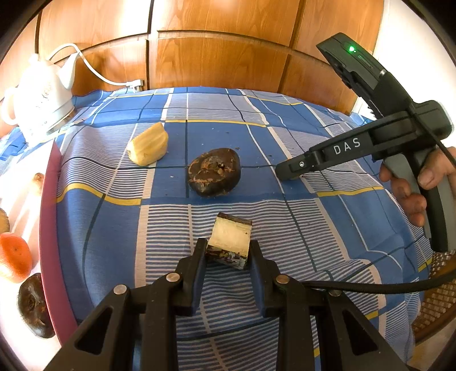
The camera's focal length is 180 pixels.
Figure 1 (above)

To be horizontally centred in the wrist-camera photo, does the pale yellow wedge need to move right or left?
right
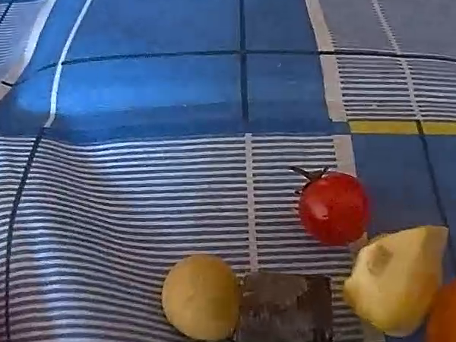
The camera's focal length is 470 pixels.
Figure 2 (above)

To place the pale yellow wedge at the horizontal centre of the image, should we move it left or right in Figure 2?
left
